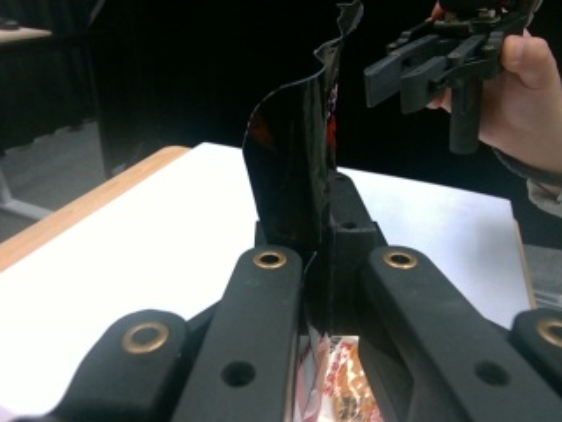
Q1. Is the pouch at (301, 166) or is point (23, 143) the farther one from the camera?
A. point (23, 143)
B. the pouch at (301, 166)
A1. A. point (23, 143)

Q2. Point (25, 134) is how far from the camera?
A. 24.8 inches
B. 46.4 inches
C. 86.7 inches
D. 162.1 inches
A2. C. 86.7 inches

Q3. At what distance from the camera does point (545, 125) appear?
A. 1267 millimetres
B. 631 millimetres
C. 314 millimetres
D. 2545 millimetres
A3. C. 314 millimetres

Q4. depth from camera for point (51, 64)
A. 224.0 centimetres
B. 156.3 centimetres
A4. A. 224.0 centimetres

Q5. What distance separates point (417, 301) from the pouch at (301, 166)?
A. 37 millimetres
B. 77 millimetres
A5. A. 37 millimetres

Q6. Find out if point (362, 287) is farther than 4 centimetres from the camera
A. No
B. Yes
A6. B. Yes

